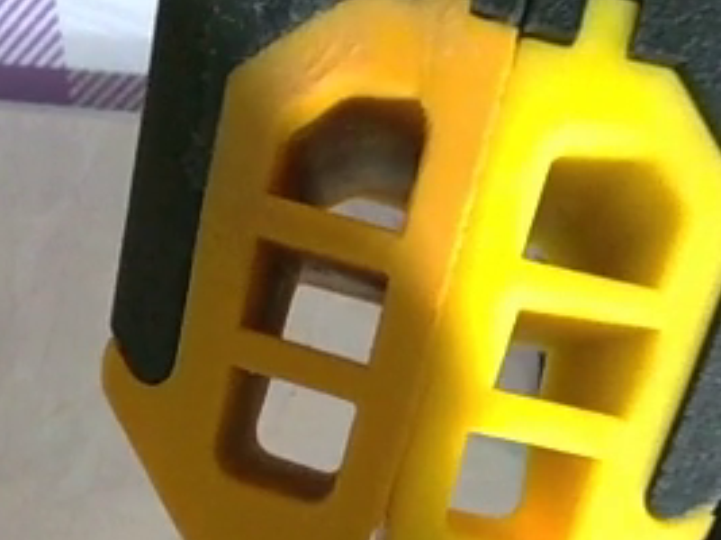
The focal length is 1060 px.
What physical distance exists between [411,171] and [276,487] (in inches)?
1.11

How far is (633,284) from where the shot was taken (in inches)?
3.13

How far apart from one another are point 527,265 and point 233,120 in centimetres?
2.4

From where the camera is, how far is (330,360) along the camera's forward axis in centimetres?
8.2

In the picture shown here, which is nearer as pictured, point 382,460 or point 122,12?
point 382,460

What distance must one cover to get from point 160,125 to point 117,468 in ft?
1.40

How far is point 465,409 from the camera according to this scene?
82mm

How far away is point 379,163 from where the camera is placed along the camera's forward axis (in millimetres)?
88

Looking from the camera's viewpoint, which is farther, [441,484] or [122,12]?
[122,12]

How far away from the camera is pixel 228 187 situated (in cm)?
7.9

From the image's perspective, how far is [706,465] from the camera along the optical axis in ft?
0.27

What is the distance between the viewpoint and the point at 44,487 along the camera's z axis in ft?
1.54

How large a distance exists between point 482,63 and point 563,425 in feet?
0.09

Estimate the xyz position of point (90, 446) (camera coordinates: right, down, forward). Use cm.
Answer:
(-12.7, 8.3, 48.9)

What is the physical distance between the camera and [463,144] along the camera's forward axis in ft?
0.25

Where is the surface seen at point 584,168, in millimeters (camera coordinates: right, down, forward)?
(17, -7, 80)

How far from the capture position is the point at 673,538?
84 mm

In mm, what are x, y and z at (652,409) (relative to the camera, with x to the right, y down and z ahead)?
(22, 11, 81)

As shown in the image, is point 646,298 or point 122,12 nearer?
point 646,298

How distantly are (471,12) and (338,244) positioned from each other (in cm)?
1.9
